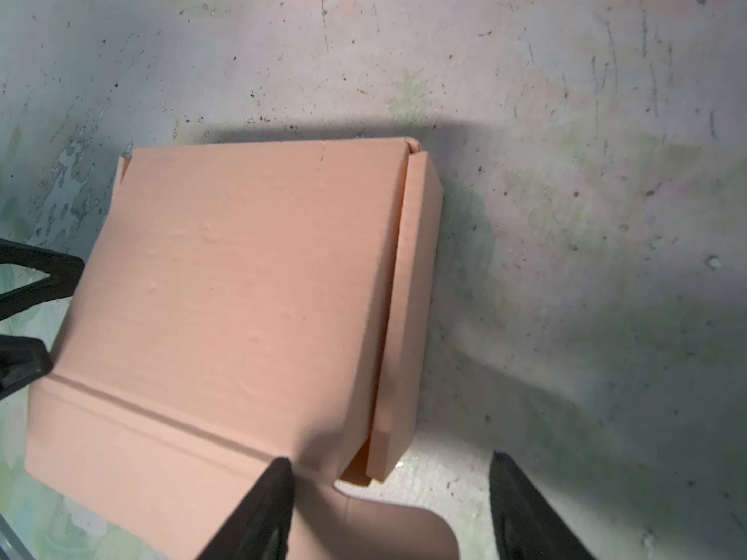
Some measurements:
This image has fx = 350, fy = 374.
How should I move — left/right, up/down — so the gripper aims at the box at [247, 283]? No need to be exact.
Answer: left: 5 centimeters, up: 3 centimeters
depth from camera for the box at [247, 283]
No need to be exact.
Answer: 12 centimeters
